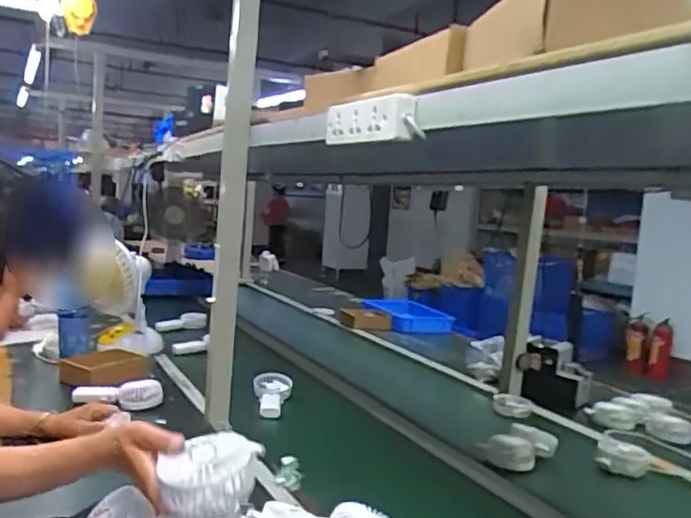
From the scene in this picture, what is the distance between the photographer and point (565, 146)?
3.755ft

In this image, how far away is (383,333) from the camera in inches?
83.71

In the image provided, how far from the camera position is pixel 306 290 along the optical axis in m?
2.50

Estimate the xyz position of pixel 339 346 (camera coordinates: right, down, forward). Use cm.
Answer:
(-2.2, 28.5, 199.1)

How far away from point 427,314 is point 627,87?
1747 millimetres

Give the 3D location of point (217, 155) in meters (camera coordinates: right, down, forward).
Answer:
(-0.260, -0.210, 1.231)

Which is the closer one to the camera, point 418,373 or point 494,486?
point 494,486

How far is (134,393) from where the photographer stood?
117.9 centimetres

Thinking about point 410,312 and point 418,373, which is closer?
point 418,373

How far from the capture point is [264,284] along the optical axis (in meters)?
2.69

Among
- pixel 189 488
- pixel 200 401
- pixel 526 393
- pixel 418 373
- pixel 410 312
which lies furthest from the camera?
pixel 410 312

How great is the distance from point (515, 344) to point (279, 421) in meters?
0.63

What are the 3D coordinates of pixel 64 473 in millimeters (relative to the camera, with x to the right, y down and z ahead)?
(-294, 225, 623)

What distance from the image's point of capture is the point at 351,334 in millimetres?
2065

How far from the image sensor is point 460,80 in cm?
63.6

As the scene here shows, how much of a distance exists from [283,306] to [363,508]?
170.9cm

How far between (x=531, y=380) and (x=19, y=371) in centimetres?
124.7

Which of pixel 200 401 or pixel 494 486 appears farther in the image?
pixel 200 401

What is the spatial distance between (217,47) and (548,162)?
154.9 cm

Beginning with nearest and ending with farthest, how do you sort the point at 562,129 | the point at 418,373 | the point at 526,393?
1. the point at 562,129
2. the point at 526,393
3. the point at 418,373

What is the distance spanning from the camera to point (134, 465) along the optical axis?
0.59 metres

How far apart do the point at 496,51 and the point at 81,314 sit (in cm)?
106.5

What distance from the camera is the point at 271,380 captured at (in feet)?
4.53
